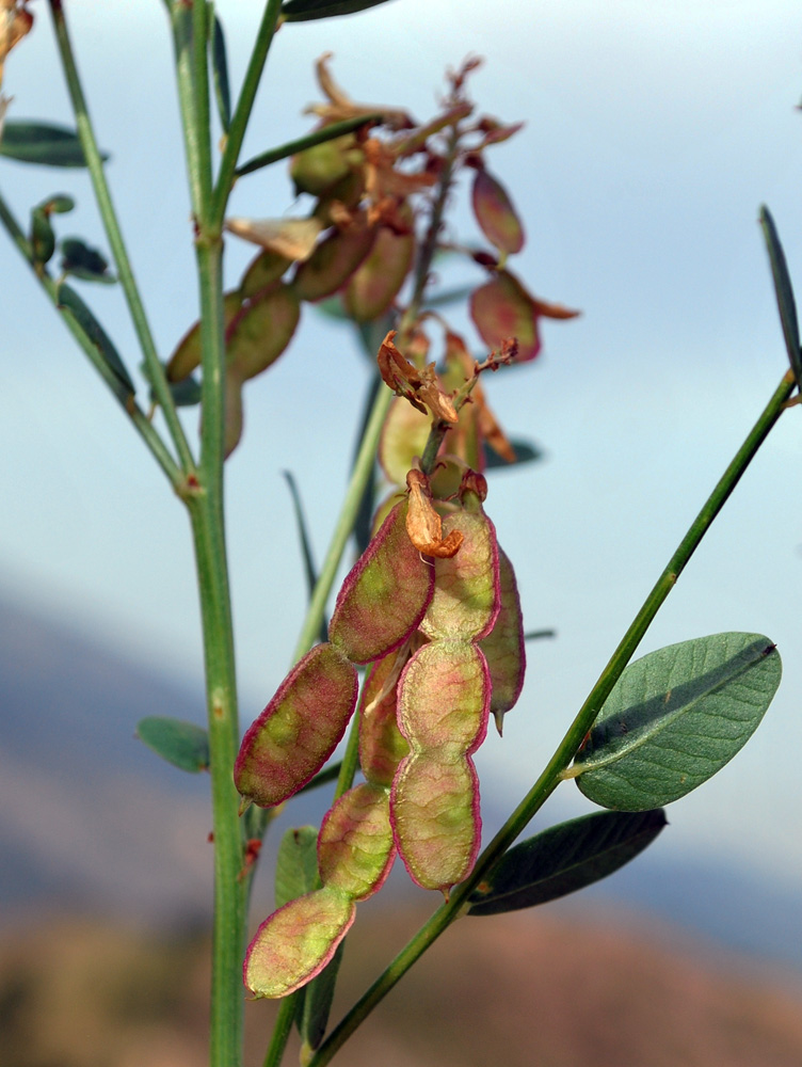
<question>Width of the green leaf at 677,719 please. (Unit: centimetres)</question>
<answer>approx. 1.2 centimetres</answer>
<question>What length does the green leaf at 677,719 have in centimetres?</question>
<answer>approx. 2.1 centimetres</answer>
<question>How far back from the lens is the green seed pod at 504,645 in centimetres?</question>
<answer>approx. 13.4 centimetres</answer>
